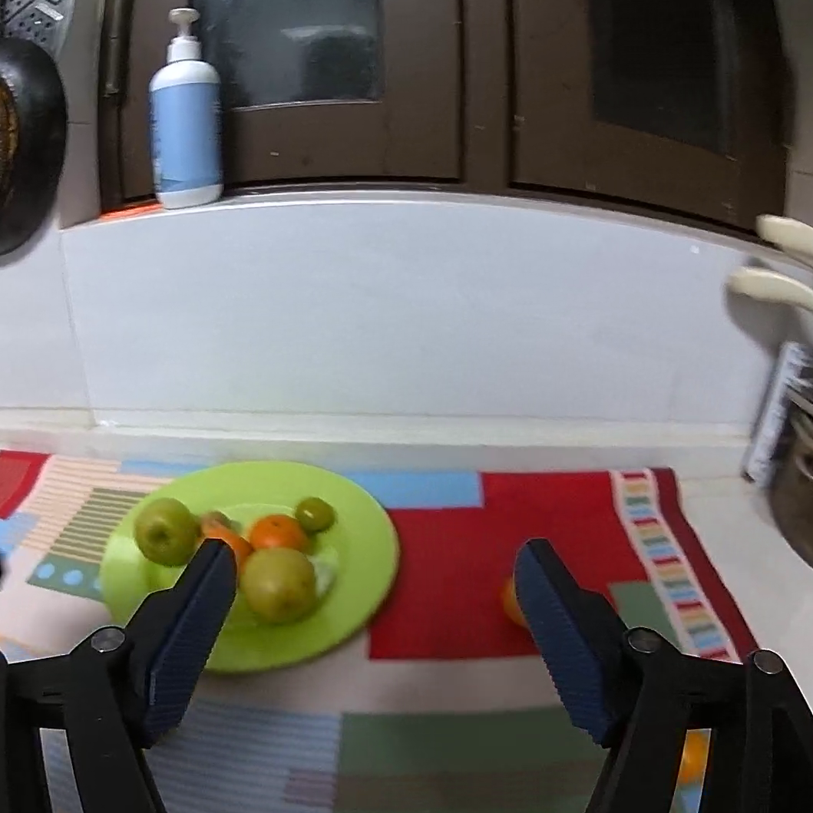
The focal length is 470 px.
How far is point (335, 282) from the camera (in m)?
0.367
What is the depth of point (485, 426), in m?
0.419
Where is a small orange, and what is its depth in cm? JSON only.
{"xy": [276, 529], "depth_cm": 31.4}
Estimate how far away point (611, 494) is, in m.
0.384
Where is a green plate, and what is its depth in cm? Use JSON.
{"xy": [361, 543], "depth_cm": 33.5}
